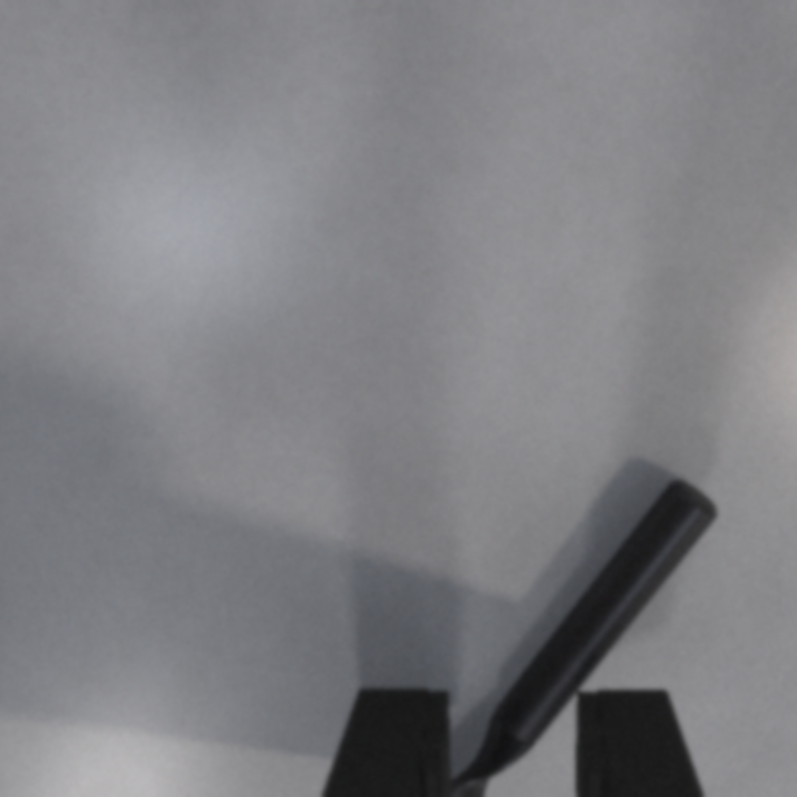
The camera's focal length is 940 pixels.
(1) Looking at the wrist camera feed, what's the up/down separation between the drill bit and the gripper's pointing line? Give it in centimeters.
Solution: 1.4cm up
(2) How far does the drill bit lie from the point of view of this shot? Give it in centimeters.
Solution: 11.3cm
